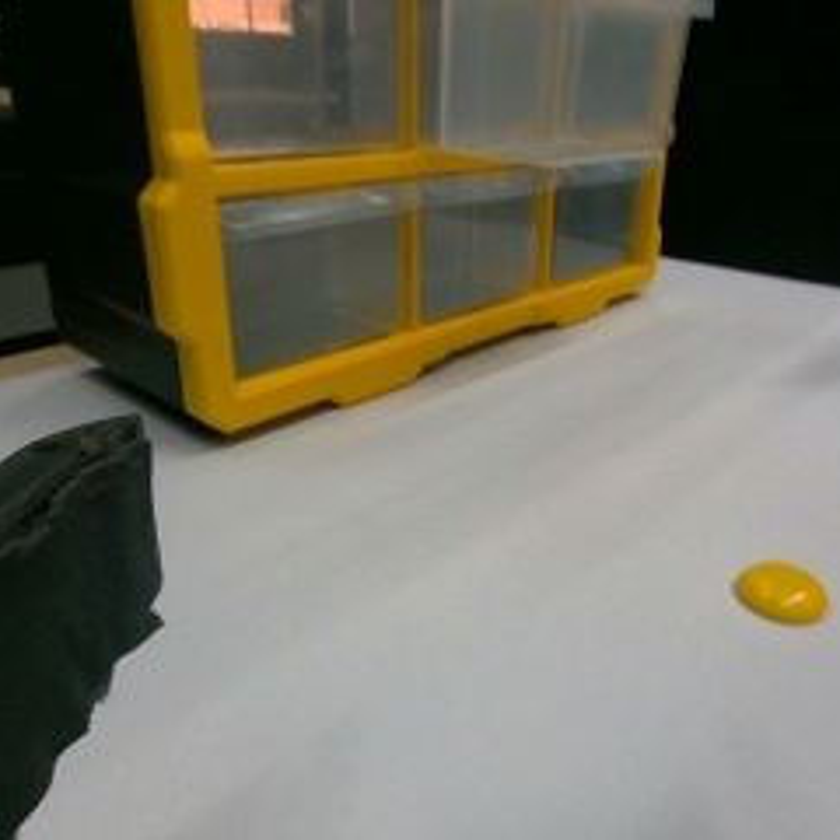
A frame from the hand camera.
<question>Would a ruler show the small yellow disc as wider than 10 mm?</question>
<answer>yes</answer>
